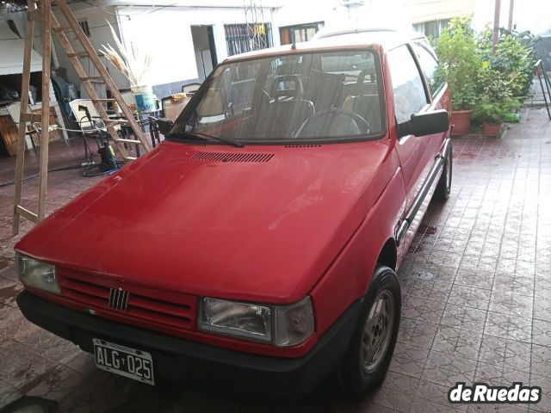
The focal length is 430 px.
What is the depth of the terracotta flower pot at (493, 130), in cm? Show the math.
Edge pixels: (482, 129), (501, 129)
True span ≈ 31.5 cm
Apparent span = 501 − 482 = 19 px
Distance from the camera = focal length × true span / apparent span = 430 × 31.5 / 19 = 712.9 cm
